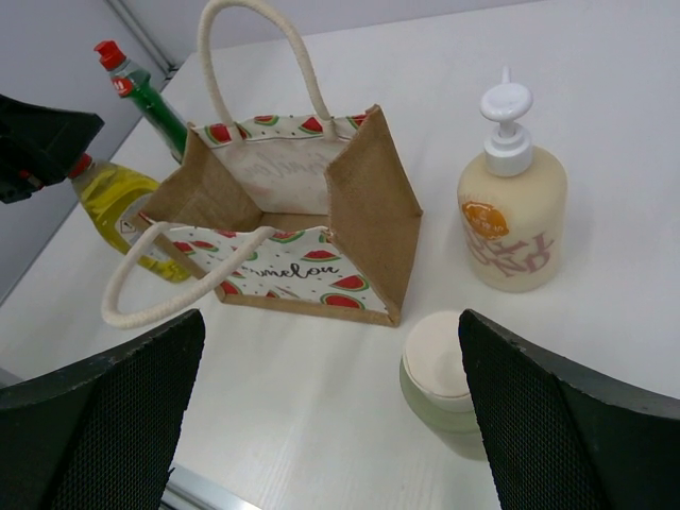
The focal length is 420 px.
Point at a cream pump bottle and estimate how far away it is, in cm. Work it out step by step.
Location: (512, 213)
Opposite edges: (461, 175), (567, 186)
Size in the image = √((567 − 461)² + (186 − 175)²) = 107 px
True size ≈ 7.3 cm
Distance = focal length × true size / size in the image = 420 × 7.3 / 107 = 28.7 cm
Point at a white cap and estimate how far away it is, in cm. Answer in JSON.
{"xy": [438, 373], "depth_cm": 21.1}
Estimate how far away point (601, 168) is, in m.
0.408
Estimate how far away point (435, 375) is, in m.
0.211
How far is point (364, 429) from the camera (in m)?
0.359
